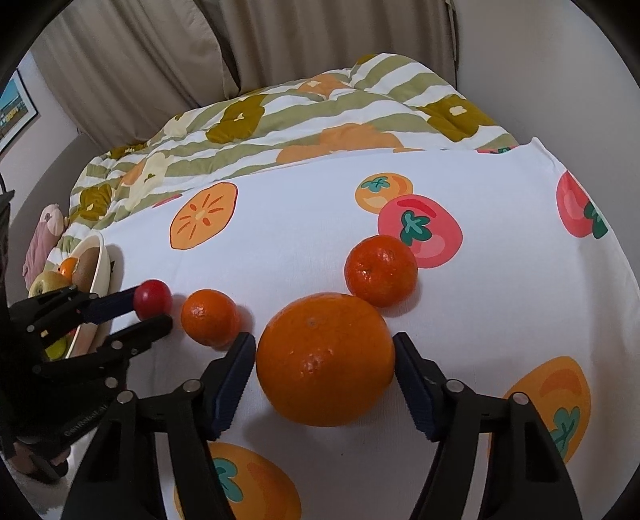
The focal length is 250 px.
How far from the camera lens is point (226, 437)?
0.376ft

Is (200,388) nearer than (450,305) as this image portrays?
Yes

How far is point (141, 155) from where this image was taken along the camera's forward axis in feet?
2.94

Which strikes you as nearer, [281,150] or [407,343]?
[407,343]

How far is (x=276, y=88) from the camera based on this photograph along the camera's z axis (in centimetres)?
83.7

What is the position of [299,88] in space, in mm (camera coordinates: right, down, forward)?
(-80, -707, 737)

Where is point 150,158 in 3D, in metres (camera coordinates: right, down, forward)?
(-0.685, -0.467, 0.736)

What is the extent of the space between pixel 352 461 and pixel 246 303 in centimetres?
11.7

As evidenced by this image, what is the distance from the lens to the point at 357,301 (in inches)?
4.05

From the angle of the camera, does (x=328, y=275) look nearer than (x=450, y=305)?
No

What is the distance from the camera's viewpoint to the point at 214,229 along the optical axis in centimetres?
19.9

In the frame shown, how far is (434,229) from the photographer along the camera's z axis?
15.3cm

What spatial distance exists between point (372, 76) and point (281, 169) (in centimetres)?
78.1

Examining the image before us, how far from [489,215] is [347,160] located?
0.440 ft

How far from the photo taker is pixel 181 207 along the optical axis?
0.23 meters

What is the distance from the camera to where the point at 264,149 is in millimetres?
569

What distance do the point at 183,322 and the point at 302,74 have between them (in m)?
1.23
